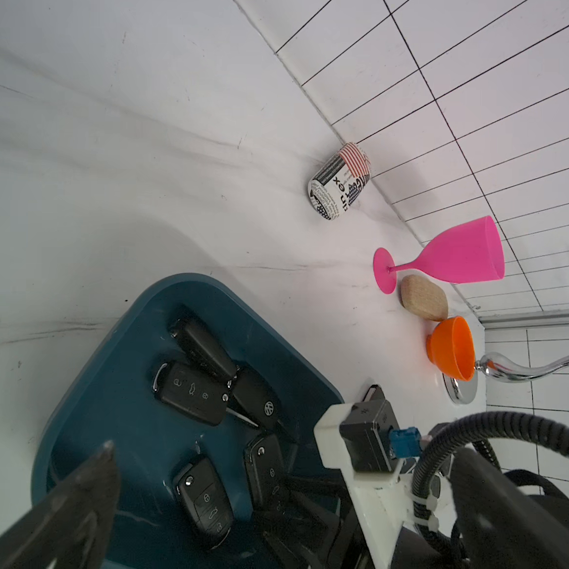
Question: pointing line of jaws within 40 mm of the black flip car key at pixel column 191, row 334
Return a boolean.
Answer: False

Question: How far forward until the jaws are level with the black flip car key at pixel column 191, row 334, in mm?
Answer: Around 151 mm.

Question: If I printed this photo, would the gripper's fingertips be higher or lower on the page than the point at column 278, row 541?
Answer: Higher.

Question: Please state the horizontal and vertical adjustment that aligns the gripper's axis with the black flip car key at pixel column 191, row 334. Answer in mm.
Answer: Left: 68 mm / down: 69 mm.

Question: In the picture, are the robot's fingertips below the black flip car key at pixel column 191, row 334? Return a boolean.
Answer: True.

